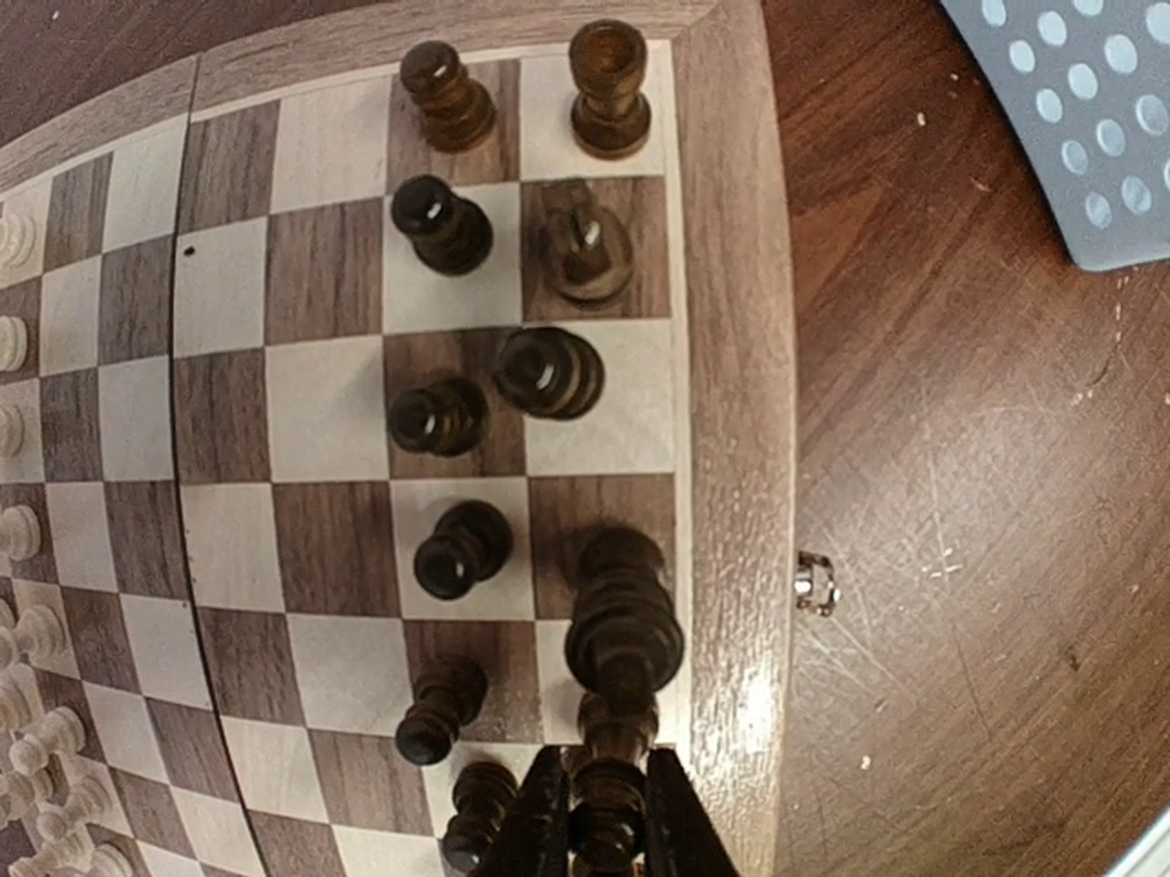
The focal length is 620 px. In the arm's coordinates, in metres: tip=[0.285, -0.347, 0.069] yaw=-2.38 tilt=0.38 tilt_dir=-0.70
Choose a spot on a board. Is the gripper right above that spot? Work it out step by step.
Board: at (242, 519)
Where the gripper would land: (607, 776)
Offset right in the image ≈ -0.086 m
Offset up in the image ≈ 0.037 m
Image right, in the arm's axes = (cos(yaw), sin(yaw)) = (cos(-2.38), sin(-2.38)) = (-0.724, -0.690)
Image up, in the arm's axes = (-sin(yaw), cos(yaw)) = (0.690, -0.724)
Move = offset right * image right + offset up * image up = -0.086 * (-0.724, -0.690) + 0.037 * (0.690, -0.724) = (0.088, 0.033) m
New position = tip + move = (0.285, -0.347) + (0.088, 0.033) = (0.373, -0.314) m
Distance to move = sqrt(0.088^2 + 0.033^2) = 0.094 m
Lined up (within 0.02 m)? 0.094 >= 0.02, so no
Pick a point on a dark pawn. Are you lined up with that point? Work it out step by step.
Dark pawn: at (448, 229)
Where the gripper would land: (607, 776)
Offset right in the image ≈ -0.028 m
Offset up in the image ≈ 0.092 m
Image right, in the arm's axes = (cos(yaw), sin(yaw)) = (cos(-2.38), sin(-2.38)) = (-0.724, -0.690)
Image up, in the arm's axes = (-sin(yaw), cos(yaw)) = (0.690, -0.724)
Move = offset right * image right + offset up * image up = -0.028 * (-0.724, -0.690) + 0.092 * (0.690, -0.724) = (0.084, -0.047) m
New position = tip + move = (0.285, -0.347) + (0.084, -0.047) = (0.369, -0.394) m
Distance to move = sqrt(0.084^2 + (-0.047)^2) = 0.096 m
Lined up (within 0.02 m)? 0.096 >= 0.02, so no
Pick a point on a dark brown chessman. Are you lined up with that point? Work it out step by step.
Dark brown chessman: at (457, 108)
Where the gripper would land: (607, 776)
Offset right in the image ≈ -0.030 m
Offset up in the image ≈ 0.120 m
Image right, in the arm's axes = (cos(yaw), sin(yaw)) = (cos(-2.38), sin(-2.38)) = (-0.724, -0.690)
Image up, in the arm's axes = (-sin(yaw), cos(yaw)) = (0.690, -0.724)
Move = offset right * image right + offset up * image up = -0.030 * (-0.724, -0.690) + 0.120 * (0.690, -0.724) = (0.105, -0.066) m
New position = tip + move = (0.285, -0.347) + (0.105, -0.066) = (0.390, -0.413) m
Distance to move = sqrt(0.105^2 + (-0.066)^2) = 0.124 m
Lined up (within 0.02 m)? 0.124 >= 0.02, so no
